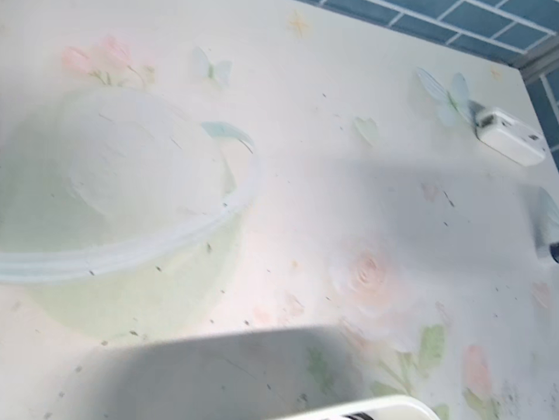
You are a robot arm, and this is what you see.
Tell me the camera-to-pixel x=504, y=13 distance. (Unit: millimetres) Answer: 690 millimetres
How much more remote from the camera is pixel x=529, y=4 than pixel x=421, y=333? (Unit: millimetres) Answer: 253 millimetres
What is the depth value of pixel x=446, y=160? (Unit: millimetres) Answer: 551 millimetres
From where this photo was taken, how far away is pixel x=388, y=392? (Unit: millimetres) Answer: 378 millimetres
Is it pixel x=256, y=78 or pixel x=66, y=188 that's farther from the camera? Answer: pixel x=256, y=78
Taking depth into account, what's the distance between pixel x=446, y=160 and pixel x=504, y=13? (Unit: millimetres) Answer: 284 millimetres
